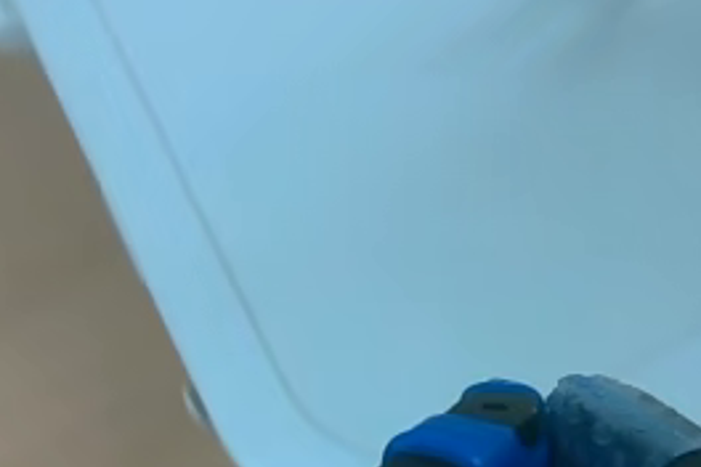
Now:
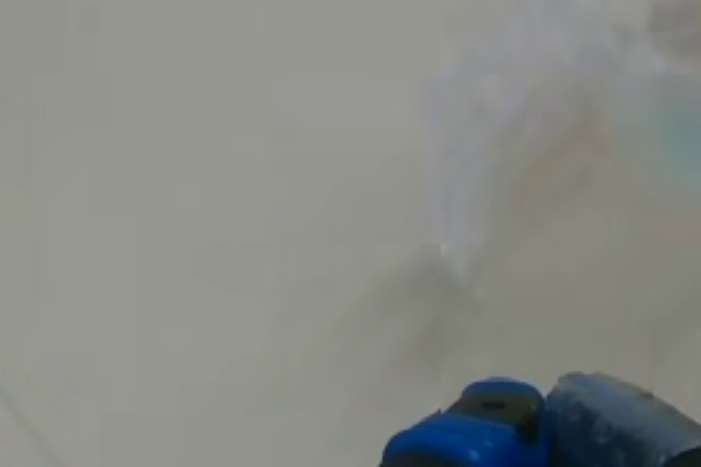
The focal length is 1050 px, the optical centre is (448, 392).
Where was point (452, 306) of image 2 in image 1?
[618, 16]
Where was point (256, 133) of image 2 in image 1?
out of view
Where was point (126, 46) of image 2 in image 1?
out of view
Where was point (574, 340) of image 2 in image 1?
out of view
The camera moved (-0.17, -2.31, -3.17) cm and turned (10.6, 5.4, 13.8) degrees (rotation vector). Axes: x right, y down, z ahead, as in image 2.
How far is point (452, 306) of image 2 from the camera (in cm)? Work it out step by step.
Match in image 1: (618, 16)
Lens distortion: small
Corrected for the turn = (618, 16) rotated by (-10.6, -5.4, -13.8) degrees = (446, 208)
Disparity in y = 208 − 306 = -98 px
Pixels from centre = 208 − 392 = -184 px
Depth = (focal length × move down − pixels from centre × move ahead) ÷ disparity = (1050 × (-2.31) − (-184) × (-3.17)) ÷ (-98) = (-2425.5 − 583.28) ÷ (-98) = -3008.78 ÷ (-98) = 30.7 cm
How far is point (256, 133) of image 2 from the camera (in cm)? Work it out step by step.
Match in image 1: out of view, so can't triangulate
Depth by eye ≈ 32.7 cm
